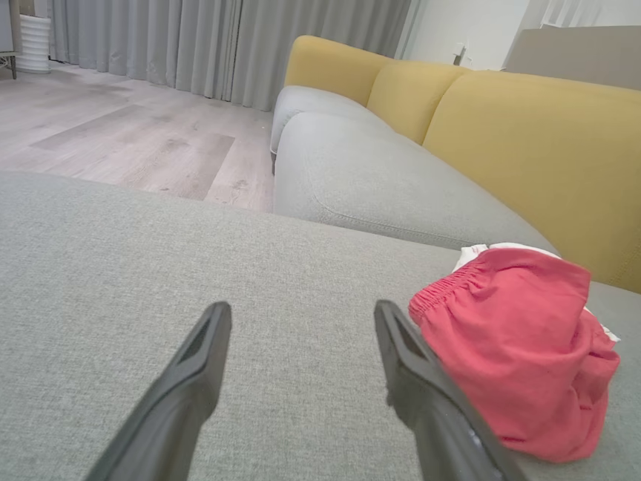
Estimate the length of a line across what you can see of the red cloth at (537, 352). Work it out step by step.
True size ≈ 13.5 cm
Endpoints: (475, 259), (597, 441)
Size in the image = sqrt((597 - 475)^2 + (441 - 259)^2) = 219 px
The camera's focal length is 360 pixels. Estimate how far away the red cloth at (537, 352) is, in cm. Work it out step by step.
Depth = focal length * true size / size in the image = 360 * 13.5 / 219 = 22.2 cm
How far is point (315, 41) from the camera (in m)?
2.495
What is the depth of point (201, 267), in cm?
29.6
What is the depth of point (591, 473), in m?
0.214
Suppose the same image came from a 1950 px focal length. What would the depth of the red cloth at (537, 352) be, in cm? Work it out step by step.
Depth = focal length * true size / size in the image = 1950 * 13.5 / 219 = 120.2 cm
